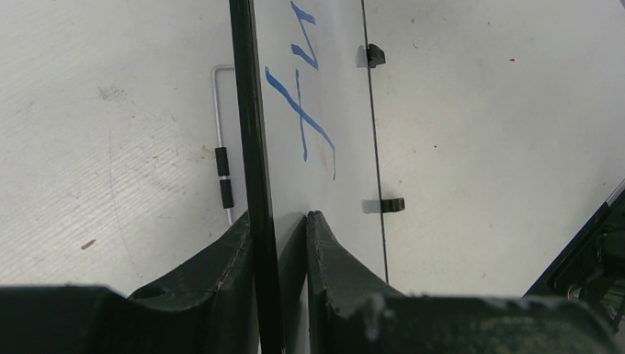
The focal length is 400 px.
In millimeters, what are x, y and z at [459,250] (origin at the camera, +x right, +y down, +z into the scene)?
(164, 83, 453)

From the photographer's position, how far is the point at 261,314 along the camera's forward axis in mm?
107

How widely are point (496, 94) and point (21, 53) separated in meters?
0.489

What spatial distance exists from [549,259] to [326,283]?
514 millimetres

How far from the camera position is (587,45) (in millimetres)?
538

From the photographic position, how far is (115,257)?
0.331 m

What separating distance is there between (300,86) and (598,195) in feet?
1.758

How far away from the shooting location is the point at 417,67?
1.459 feet

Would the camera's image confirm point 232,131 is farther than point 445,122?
No

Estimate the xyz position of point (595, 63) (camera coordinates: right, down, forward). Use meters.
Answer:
(0.380, -0.152, 0.541)

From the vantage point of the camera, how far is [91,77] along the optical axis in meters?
0.330

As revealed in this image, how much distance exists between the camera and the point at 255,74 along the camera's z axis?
0.374ft

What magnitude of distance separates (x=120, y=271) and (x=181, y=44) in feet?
0.682

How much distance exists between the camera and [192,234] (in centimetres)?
35.4

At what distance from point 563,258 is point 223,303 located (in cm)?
55.3

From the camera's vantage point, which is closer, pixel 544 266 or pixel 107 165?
pixel 107 165

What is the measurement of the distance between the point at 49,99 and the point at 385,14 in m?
0.339

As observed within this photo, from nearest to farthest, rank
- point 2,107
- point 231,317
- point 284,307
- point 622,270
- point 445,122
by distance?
point 231,317, point 284,307, point 2,107, point 445,122, point 622,270

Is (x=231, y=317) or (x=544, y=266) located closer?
(x=231, y=317)

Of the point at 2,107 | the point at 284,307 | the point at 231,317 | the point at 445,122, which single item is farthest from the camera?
the point at 445,122

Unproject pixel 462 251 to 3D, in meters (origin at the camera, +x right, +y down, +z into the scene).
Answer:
(0.169, 0.084, 0.454)

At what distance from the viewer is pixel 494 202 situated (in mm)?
473

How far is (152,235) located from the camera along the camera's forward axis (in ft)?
1.122
